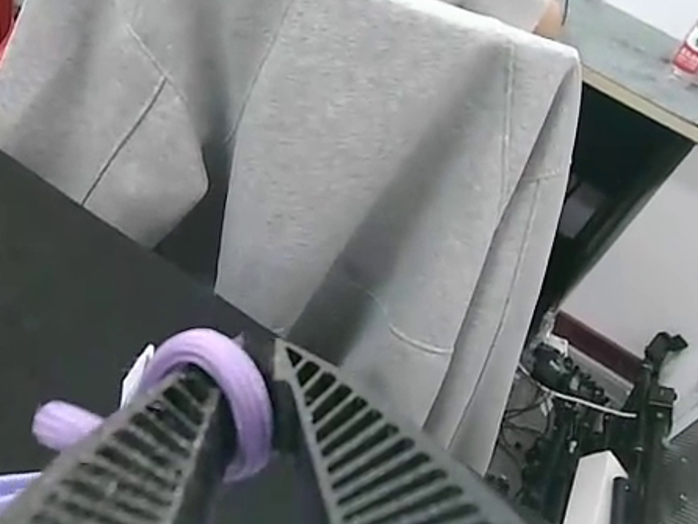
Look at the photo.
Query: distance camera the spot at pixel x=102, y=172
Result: The camera is 69.4cm from the spot at pixel x=102, y=172.
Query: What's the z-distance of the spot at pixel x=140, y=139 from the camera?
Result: Estimated at 67.3cm.
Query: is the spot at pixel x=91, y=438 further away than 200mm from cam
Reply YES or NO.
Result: NO
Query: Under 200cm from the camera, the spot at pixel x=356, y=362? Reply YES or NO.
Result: YES
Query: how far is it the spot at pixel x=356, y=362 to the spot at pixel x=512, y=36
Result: They're about 40.2cm apart.
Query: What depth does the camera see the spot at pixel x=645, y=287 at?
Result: Looks like 186.2cm.
